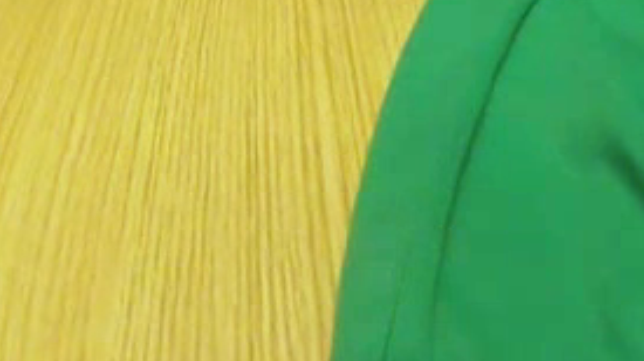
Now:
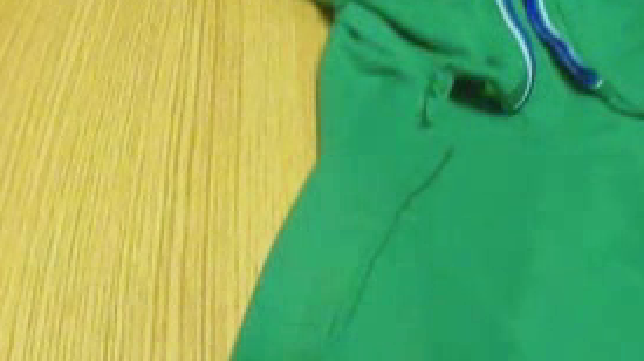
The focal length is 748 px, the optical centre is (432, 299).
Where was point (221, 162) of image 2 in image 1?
[354, 9]
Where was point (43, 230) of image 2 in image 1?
[164, 84]
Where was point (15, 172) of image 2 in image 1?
[125, 43]
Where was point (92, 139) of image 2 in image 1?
[207, 7]
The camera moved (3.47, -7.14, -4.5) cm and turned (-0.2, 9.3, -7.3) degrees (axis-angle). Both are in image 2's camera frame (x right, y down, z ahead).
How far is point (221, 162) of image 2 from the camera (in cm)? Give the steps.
Same point in image 1: (354, 9)
Lens distortion: too large to triangulate
Depth ≈ 32.0 cm
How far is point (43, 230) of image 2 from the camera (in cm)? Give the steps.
Same point in image 1: (164, 84)
Lens distortion: too large to triangulate
Depth ≈ 27.5 cm
